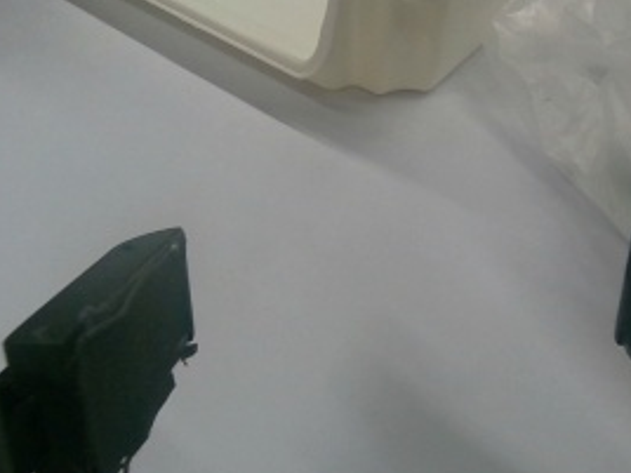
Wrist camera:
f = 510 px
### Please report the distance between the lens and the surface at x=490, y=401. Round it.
15 centimeters, roughly.

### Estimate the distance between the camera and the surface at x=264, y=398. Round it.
Estimated at 15 centimeters.

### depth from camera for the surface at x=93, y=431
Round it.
It's roughly 7 centimeters from the lens.

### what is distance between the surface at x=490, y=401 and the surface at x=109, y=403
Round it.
Straight line: 11 centimeters.

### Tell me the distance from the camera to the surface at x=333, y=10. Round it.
That's 18 centimeters.

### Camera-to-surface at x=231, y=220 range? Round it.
19 centimeters, roughly.

